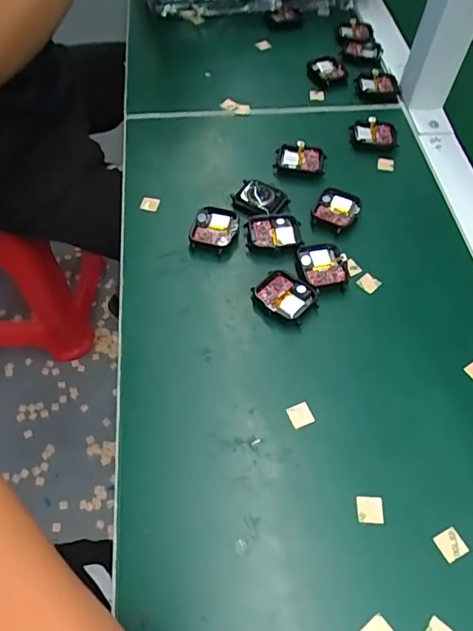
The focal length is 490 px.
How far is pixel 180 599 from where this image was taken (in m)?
0.282

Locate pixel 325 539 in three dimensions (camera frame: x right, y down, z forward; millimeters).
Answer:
(54, 135, 298)

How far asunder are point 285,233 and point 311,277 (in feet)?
0.164

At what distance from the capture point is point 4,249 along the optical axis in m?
0.858

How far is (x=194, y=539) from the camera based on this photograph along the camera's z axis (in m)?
0.300

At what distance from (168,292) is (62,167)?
0.438 m

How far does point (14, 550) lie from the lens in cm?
25.9

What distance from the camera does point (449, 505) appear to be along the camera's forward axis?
1.021 feet

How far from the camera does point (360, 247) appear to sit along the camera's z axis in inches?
16.74

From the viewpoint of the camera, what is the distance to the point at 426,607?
28.0 centimetres

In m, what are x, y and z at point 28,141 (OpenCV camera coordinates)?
(-0.267, -0.223, 0.634)

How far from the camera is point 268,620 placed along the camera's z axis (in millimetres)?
276

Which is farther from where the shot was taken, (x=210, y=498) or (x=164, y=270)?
(x=164, y=270)

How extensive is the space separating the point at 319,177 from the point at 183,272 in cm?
16.4

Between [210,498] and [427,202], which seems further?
[427,202]

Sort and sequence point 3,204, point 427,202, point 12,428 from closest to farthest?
point 427,202 → point 3,204 → point 12,428

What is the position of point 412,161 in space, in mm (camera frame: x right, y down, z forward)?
(174, -153, 489)

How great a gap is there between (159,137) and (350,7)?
0.360 metres

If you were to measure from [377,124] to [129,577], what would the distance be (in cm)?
46.1

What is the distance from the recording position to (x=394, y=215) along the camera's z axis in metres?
0.451

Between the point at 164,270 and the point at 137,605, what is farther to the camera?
the point at 164,270

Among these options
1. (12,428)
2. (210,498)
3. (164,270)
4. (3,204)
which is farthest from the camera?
(12,428)

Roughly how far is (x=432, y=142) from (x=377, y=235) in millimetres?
149
